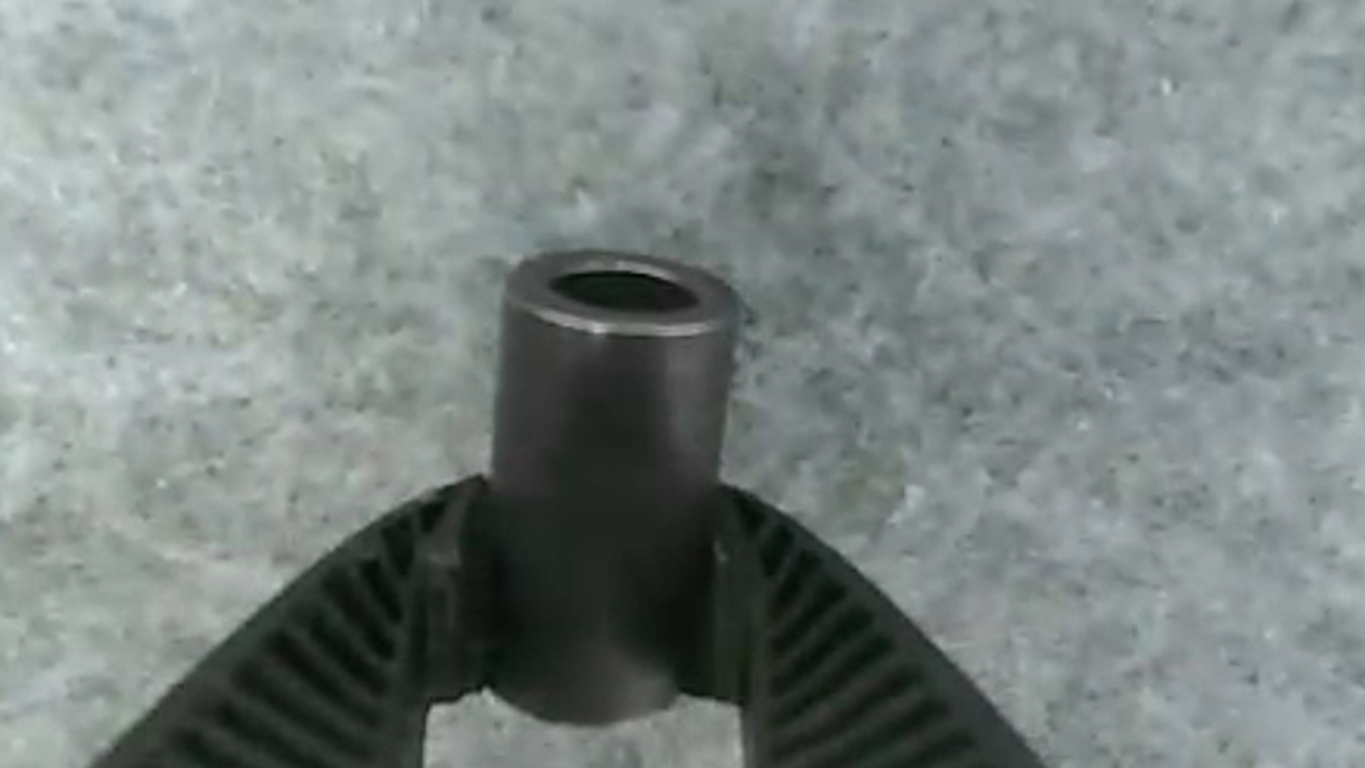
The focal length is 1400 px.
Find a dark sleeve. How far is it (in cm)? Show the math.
Location: (610, 458)
Edge pixels: (587, 722), (624, 254)
Apparent size = √((624 - 587)² + (722 - 254)²) = 469 px
Actual size ≈ 4.0 cm
Depth = focal length × actual size / apparent size = 1400 × 4.0 / 469 = 11.9 cm
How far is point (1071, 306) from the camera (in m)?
0.141
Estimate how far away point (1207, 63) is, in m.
0.139
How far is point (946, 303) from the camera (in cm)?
14.0
